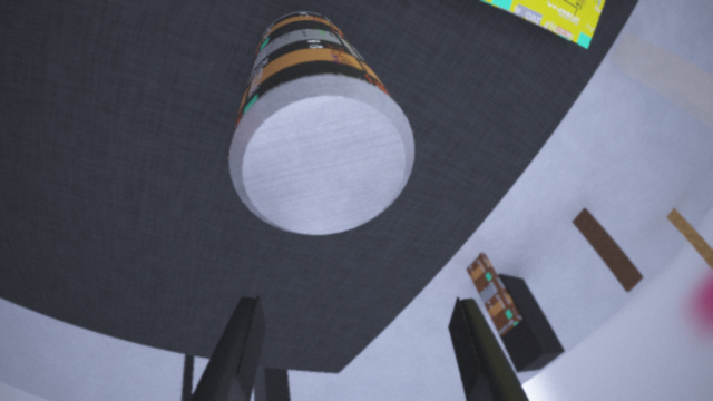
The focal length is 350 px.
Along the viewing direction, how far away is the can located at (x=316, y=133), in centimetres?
Around 8.6 centimetres
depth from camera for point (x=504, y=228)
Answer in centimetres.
Around 174.8 centimetres
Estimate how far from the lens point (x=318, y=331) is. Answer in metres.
Around 0.388 metres
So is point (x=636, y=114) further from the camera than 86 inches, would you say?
No
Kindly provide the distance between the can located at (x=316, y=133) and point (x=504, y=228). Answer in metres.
Around 1.852 metres
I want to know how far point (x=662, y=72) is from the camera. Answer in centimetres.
Around 95.2 centimetres
